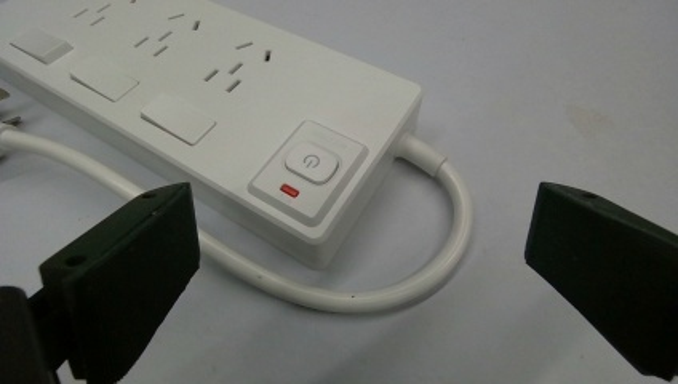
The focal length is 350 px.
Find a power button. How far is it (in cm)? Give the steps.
Pixel: (312, 162)
Edges: (290, 151), (335, 174)
Apparent size = sqrt((335 - 290)^2 + (174 - 151)^2) = 51 px
Physical size ≈ 1.8 cm
Depth = focal length * physical size / apparent size = 350 * 1.8 / 51 = 12.4 cm
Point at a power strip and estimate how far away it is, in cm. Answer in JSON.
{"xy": [259, 117], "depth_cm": 13.7}
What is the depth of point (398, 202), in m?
0.145
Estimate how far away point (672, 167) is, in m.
0.154
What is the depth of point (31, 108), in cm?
17.3
